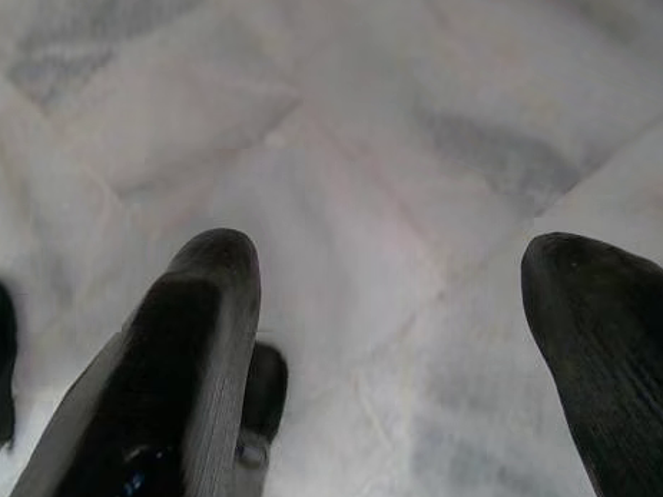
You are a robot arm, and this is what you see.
Estimate how far the surface at x=338, y=92 lies from the surface at x=23, y=194 in the physical scene. Report lengths in cm. Number only.
=> 40.1
Report the point-to-point distance between the surface at x=407, y=345 and the surface at x=345, y=95. Report lengths in cm. Number only.
=> 30.2
Camera distance of the surface at x=395, y=96 in cm? Number only.
=> 68.3
please estimate depth for the surface at x=345, y=95
Report lengths in cm. Number only.
=> 68.3
Please determine how far apart the surface at x=302, y=251 and the surface at x=2, y=80 are. Report lengths in cm. Number only.
=> 43.4
What's the distance from my viewpoint to the surface at x=302, y=251 in cm? Number only.
=> 67.1
If I'm looking through this camera, how far away is the surface at x=407, y=345 in cm? Number only.
=> 66.4
